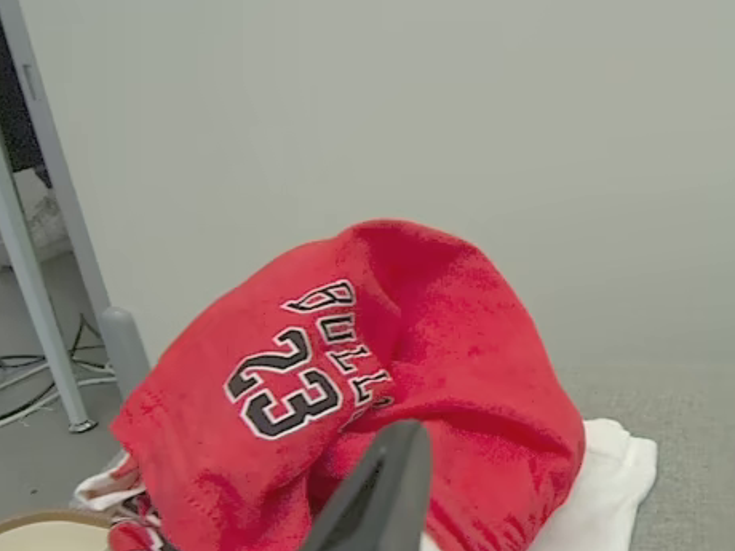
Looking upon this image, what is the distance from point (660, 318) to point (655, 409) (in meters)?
0.404

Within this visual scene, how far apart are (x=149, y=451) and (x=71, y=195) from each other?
0.763 meters

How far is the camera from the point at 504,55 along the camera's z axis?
74.8 centimetres

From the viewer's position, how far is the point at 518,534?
0.254m

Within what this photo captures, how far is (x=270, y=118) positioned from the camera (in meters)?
0.869

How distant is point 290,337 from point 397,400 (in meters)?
0.045

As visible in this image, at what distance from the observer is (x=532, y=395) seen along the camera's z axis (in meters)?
0.287

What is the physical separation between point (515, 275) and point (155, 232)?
0.409m

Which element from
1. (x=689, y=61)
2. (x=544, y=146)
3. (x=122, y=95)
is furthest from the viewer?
(x=122, y=95)

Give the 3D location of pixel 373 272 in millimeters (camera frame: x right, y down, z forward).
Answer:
(3, -1, 324)

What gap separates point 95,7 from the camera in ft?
2.944

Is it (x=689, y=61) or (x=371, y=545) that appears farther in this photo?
(x=689, y=61)

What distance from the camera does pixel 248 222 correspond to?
928 mm

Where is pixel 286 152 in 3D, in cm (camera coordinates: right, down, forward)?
(-7.4, -12.2, 87.7)

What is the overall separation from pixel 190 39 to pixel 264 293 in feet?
2.039

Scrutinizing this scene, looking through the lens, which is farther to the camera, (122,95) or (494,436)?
(122,95)

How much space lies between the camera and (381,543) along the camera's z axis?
8.5 cm

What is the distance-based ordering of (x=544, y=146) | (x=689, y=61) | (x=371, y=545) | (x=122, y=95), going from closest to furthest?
(x=371, y=545), (x=689, y=61), (x=544, y=146), (x=122, y=95)

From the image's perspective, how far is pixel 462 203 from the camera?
2.680 ft

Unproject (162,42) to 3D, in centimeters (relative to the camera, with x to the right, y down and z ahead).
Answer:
(-18.7, -22.2, 88.3)

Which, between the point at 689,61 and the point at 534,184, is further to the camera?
the point at 534,184

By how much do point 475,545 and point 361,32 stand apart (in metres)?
0.639

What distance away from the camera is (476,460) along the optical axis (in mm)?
275
